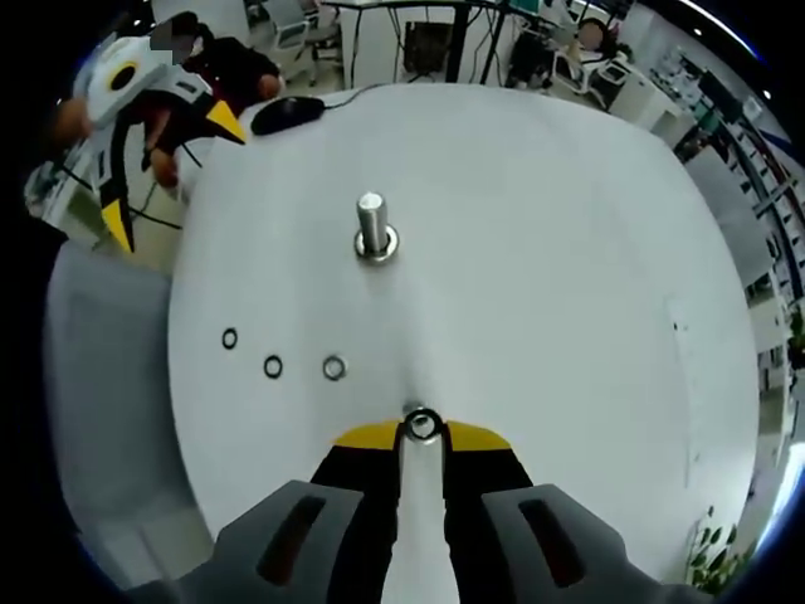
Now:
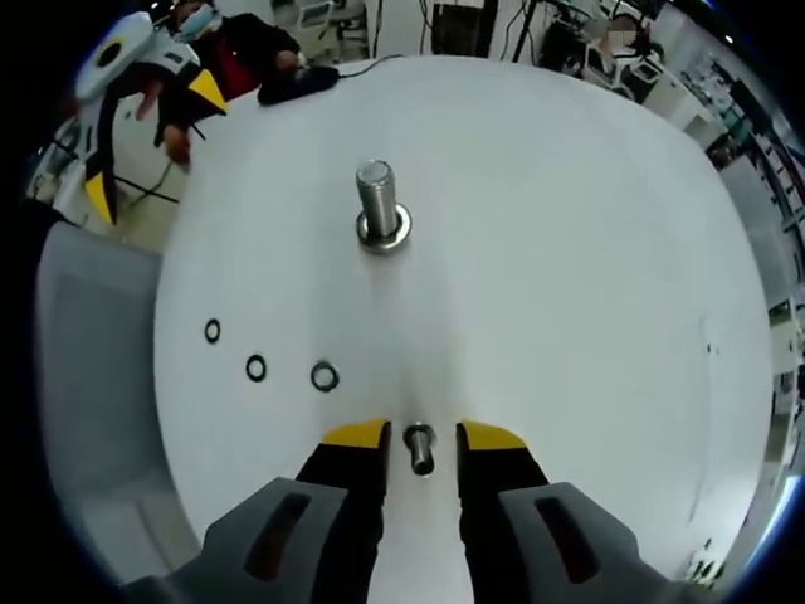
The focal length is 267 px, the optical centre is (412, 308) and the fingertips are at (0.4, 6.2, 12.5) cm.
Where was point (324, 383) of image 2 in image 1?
[333, 374]
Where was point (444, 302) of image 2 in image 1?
[429, 303]
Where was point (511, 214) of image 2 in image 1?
[482, 225]
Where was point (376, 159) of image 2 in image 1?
[372, 190]
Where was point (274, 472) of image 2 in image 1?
[290, 474]
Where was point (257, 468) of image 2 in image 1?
[276, 462]
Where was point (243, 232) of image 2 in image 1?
[252, 252]
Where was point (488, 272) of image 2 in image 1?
[465, 276]
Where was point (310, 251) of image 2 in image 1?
[313, 265]
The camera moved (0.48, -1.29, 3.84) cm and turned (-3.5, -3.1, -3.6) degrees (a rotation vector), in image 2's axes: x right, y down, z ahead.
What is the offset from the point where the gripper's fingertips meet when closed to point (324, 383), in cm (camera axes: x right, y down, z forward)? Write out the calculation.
Match in image 1: (333, 374)
Lens distortion: small
With the camera's turn undone = (333, 374) rotated by (3.5, 3.1, 3.6) degrees = (346, 352)
Shift in y = 352 - 383 = -31 px
Pixels from centre = 352 - 308 = 44 px
Depth = (focal length * move down - pixels from centre * move ahead) / shift = (267 * (-1.29) - 44 * 3.84) / (-31) = (-344.43 - 168.96) / (-31) = -513.39 / (-31) = 16.6 cm
Right of the camera ≈ -5.8 cm
Down from the camera ≈ 5.0 cm
Offset = (right, down, depth) - fingertips = (-5.8, 5.0, 16.6) - (0.4, 6.2, 12.5) = (-6.2, -1.2, 4.1) cm
Between the fingers? no
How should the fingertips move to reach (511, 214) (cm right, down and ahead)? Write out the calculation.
Match in image 1: (482, 225)
Lens distortion: small
With the camera's turn undone = (482, 225) rotated by (3.5, 3.1, 3.6) degrees = (505, 210)
Shift in x = 505 - 511 = -6 px, too small to triangulate
Estimated depth ≈ 18.9 cm
Right of the camera ≈ 7.7 cm
Down from the camera ≈ -7.3 cm
Offset = (right, down, depth) - fingertips = (7.7, -7.3, 18.9) - (0.4, 6.2, 12.5) = (7.3, -13.5, 6.4) cm
Between the fingers? no
